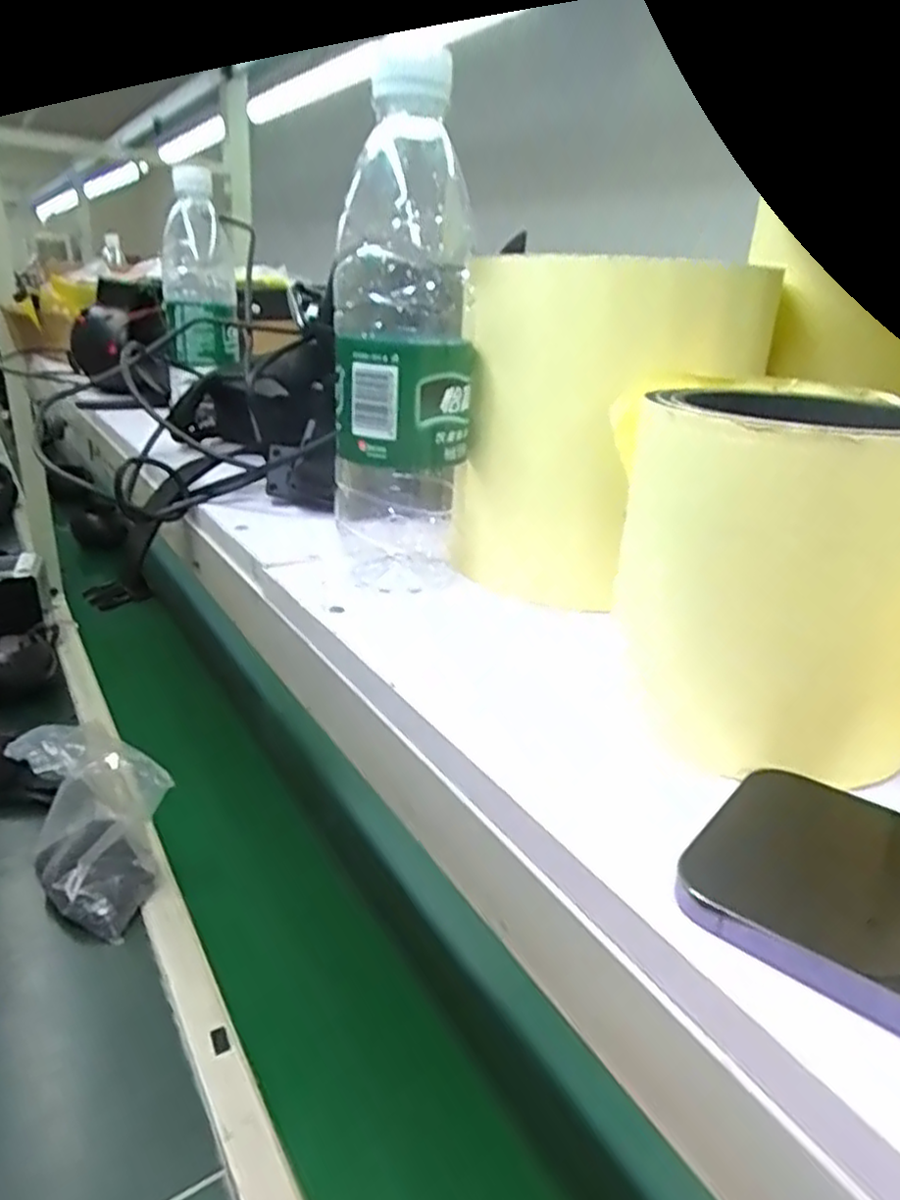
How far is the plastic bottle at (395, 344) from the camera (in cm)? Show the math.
Edges: (402, 34), (402, 589)
Real size ≈ 25.9 cm
Size in pixels = 589 − 34 = 555 px
Focal length ≈ 740 px
Distance = focal length × real size ÷ size in pixels = 740 × 25.9 ÷ 555 = 34.5 cm
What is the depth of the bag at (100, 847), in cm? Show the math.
Edges: (96, 725), (96, 938)
Real size ≈ 23.4 cm
Size in pixels = 938 − 725 = 213 px
Distance = focal length × real size ÷ size in pixels = 740 × 23.4 ÷ 213 = 81.3 cm
